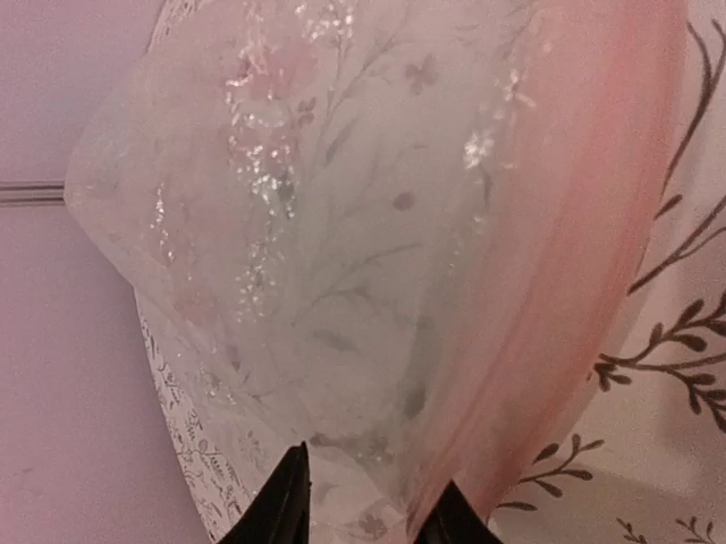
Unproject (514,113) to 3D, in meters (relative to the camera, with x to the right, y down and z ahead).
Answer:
(0.041, -0.041, 0.092)

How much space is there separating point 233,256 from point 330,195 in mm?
89

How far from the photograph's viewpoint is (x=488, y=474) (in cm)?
10.2

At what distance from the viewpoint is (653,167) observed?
0.068m

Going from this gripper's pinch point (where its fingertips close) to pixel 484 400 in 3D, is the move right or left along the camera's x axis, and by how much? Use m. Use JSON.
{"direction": "right", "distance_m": 0.036}

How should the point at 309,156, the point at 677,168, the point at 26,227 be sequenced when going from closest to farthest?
1. the point at 677,168
2. the point at 309,156
3. the point at 26,227

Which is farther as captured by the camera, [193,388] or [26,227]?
[26,227]

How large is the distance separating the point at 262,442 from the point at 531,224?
19.5cm

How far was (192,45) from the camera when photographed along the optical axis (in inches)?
10.33

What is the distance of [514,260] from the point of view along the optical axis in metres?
0.096

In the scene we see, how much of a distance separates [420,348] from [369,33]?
0.115 m

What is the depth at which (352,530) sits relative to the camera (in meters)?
0.155

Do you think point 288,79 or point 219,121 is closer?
point 288,79

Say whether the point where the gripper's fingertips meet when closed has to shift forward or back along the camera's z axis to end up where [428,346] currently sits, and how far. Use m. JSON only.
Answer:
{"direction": "forward", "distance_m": 0.025}

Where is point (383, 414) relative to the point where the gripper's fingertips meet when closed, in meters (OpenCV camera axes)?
(0.009, 0.002, 0.042)

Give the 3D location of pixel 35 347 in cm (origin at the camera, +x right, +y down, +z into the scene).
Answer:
(-44.4, 11.0, 39.4)

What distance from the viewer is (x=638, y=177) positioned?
2.78 inches

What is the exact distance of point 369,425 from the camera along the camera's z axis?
14.1 centimetres

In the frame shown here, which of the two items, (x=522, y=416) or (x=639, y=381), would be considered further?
(x=522, y=416)

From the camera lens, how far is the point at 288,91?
166 mm

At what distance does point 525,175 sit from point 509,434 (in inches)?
2.81

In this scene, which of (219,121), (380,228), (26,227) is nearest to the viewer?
(380,228)

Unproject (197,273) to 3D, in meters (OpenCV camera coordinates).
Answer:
(-0.106, 0.004, 0.240)

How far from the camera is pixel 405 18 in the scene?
0.114m

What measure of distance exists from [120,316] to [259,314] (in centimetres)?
43.1

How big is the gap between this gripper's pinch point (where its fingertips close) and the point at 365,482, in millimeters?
65

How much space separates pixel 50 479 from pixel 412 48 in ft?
1.824
